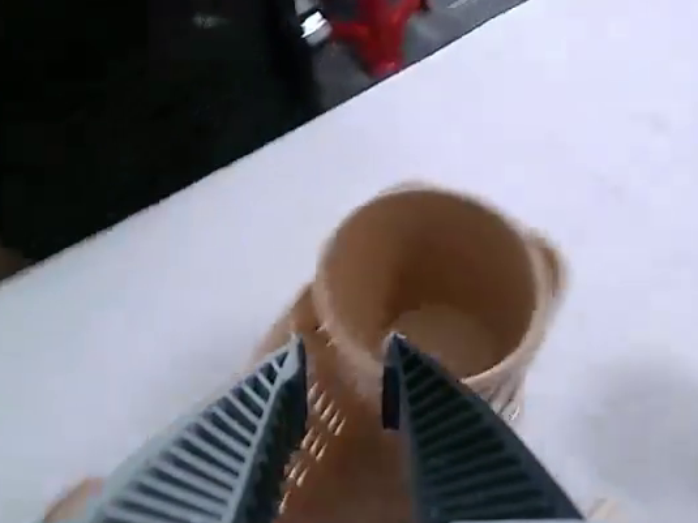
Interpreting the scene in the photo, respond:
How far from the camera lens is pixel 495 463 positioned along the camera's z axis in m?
0.098

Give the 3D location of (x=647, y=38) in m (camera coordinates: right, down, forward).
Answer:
(0.196, -0.147, 0.395)

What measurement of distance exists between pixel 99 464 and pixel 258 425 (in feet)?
0.884

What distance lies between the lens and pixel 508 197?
0.361m

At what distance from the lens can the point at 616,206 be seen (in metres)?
0.354

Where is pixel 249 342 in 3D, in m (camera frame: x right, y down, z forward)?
(-0.059, 0.048, 0.349)

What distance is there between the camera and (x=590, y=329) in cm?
33.0

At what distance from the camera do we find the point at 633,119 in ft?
1.227

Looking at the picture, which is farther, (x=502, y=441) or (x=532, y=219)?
(x=532, y=219)

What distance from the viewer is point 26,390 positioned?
13.68 inches

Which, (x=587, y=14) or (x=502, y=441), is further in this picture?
(x=587, y=14)

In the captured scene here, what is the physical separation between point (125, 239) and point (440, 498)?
13.04 inches

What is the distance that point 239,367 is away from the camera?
1.130 ft

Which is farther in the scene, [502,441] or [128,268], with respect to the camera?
[128,268]

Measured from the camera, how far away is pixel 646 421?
1.022ft

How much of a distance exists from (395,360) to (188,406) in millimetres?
243

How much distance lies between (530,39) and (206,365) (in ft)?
0.983

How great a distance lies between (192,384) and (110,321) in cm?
6.7

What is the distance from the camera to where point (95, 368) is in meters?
0.350

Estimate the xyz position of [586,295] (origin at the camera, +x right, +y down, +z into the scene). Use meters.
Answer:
(0.131, 0.019, 0.336)

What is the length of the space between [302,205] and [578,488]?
218 mm
